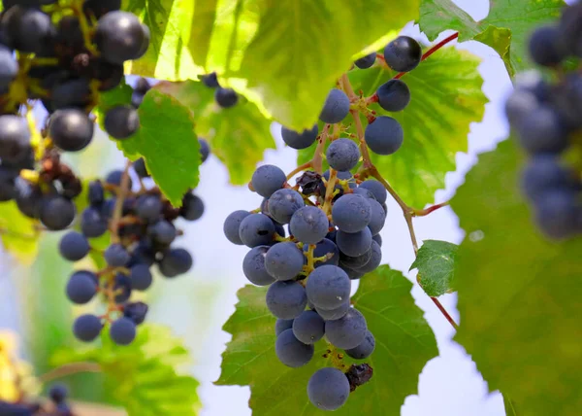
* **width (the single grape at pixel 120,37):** 1.5 cm.
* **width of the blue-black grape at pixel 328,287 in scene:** 1.4 cm.
